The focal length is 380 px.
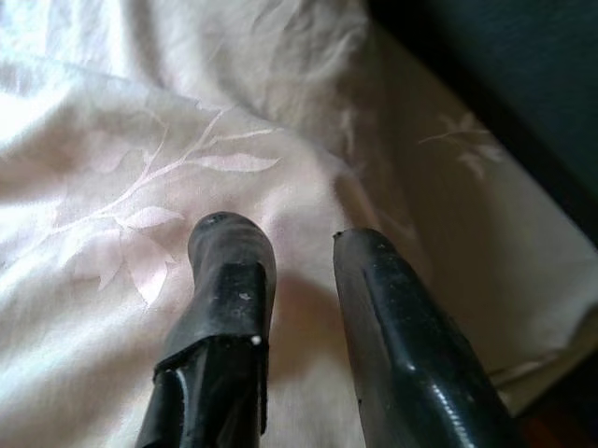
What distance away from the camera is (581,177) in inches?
10.89

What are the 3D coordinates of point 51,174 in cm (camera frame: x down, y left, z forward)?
(-2.3, 11.7, 18.1)

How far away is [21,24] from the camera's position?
0.859ft

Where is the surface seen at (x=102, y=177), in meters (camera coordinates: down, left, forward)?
(-0.021, 0.090, 0.177)

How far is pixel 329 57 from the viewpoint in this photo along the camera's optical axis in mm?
230

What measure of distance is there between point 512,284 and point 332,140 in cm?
18.6

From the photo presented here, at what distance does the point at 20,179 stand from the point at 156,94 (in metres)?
0.077

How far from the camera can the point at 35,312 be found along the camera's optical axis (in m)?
0.140

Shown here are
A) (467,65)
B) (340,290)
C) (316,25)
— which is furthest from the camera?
(467,65)

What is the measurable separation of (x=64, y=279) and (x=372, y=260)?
0.427ft

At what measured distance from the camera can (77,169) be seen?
0.594ft

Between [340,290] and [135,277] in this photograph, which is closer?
[340,290]

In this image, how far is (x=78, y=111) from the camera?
0.621 ft

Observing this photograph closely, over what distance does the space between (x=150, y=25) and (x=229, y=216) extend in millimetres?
200

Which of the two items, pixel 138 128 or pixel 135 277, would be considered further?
pixel 138 128

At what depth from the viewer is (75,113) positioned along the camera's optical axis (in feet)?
0.619

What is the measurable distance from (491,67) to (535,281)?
0.583 feet

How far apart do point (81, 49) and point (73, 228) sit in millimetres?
140

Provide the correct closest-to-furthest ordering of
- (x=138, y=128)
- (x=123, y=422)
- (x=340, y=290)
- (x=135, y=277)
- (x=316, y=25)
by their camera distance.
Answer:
(x=340, y=290), (x=123, y=422), (x=135, y=277), (x=138, y=128), (x=316, y=25)

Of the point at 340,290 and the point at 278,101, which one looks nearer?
the point at 340,290

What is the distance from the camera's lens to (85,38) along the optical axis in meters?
0.242

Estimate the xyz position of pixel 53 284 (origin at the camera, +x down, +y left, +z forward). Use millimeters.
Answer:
(25, 94, 147)

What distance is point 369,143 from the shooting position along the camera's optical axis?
0.223 metres
